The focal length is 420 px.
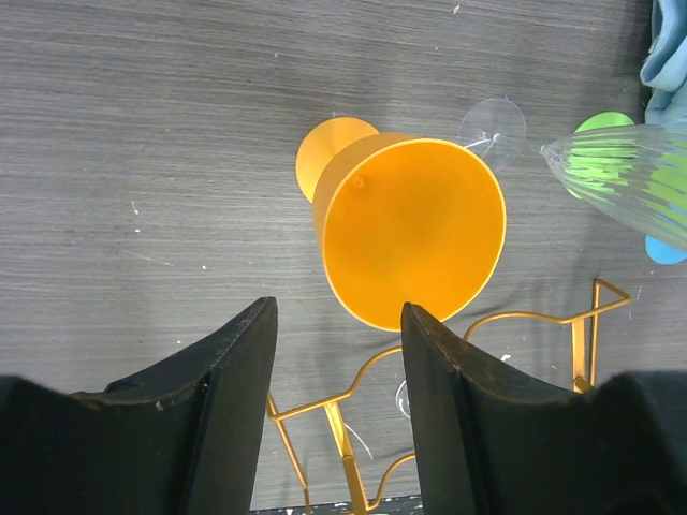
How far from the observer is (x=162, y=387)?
7.0 cm

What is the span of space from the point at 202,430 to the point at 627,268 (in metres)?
0.465

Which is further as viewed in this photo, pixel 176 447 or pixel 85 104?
pixel 85 104

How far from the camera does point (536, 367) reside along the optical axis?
1.462 ft

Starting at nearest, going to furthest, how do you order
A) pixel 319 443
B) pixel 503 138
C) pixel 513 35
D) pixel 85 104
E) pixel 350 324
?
1. pixel 85 104
2. pixel 513 35
3. pixel 503 138
4. pixel 350 324
5. pixel 319 443

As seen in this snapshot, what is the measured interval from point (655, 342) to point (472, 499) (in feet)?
1.688

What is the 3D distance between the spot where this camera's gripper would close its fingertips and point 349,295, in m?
0.040

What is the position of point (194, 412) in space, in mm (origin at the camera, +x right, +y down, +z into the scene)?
(-22, 23, 63)

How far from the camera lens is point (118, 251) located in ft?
1.046

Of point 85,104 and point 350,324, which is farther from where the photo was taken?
point 350,324

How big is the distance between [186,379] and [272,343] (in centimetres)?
5.5

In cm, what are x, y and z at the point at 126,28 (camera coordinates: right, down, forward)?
(-13.9, -14.7, 26.5)

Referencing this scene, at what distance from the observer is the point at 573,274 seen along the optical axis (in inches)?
16.02

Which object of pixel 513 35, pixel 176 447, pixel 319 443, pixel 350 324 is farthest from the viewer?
pixel 319 443

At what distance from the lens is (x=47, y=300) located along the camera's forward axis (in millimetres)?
323

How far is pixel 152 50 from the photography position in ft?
0.893

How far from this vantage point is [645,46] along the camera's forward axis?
33.1cm

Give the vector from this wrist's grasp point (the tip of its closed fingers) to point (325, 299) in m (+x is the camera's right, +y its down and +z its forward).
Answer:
(-0.014, 0.019, 0.218)

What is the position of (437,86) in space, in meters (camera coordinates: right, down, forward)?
(0.070, -0.129, 0.314)

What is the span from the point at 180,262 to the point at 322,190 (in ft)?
0.611

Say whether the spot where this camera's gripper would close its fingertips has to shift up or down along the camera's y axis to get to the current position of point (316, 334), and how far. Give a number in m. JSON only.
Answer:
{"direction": "down", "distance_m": 0.051}

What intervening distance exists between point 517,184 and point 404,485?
1.163 feet

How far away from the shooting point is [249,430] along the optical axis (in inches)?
3.91

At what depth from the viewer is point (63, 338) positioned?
1.106ft

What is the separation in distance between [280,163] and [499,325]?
263mm

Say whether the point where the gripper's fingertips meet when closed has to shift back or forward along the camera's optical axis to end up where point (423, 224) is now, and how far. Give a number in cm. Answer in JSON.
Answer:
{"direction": "forward", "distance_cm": 8.6}
